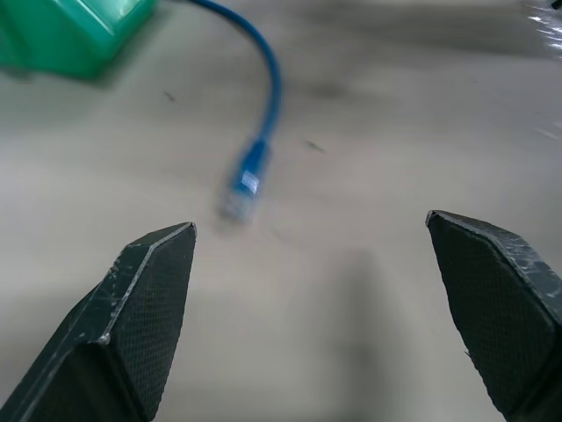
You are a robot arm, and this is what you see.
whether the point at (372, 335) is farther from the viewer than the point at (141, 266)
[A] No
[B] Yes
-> B
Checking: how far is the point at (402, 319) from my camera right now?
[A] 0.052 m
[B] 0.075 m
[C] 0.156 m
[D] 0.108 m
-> D
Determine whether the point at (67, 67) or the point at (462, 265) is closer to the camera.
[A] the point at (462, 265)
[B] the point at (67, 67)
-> A
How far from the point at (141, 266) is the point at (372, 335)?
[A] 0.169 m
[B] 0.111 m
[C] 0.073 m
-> C
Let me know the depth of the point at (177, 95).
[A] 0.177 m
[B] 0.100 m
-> A
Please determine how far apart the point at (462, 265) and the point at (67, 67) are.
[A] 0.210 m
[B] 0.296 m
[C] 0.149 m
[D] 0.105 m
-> A
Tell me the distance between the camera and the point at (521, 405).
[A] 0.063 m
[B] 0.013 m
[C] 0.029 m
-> A
